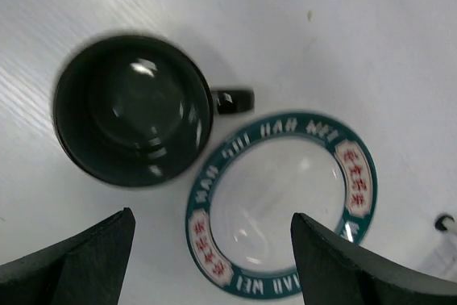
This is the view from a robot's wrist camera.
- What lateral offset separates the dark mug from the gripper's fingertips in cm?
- 6.6cm to the left
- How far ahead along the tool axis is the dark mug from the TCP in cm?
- 12.7cm
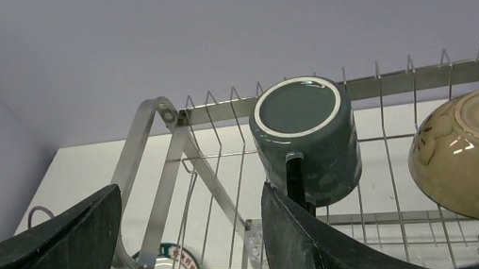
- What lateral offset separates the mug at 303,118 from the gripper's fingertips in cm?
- 8.4cm to the right
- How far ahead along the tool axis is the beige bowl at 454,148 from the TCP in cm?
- 9.3cm
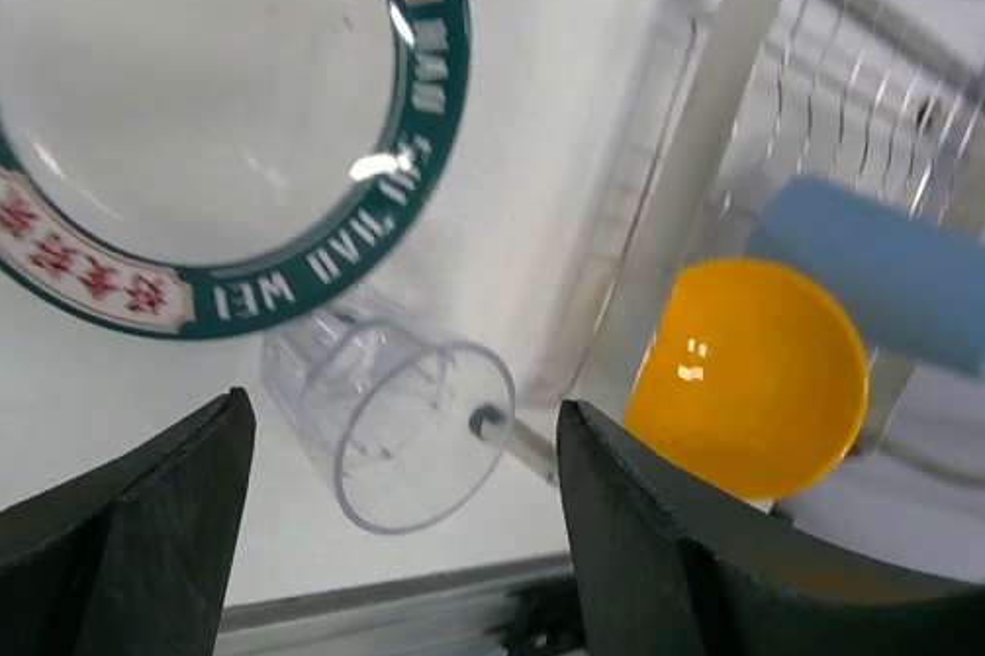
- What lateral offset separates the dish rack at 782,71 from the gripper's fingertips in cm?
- 21.8cm to the right
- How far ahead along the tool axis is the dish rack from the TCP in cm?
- 34.2cm
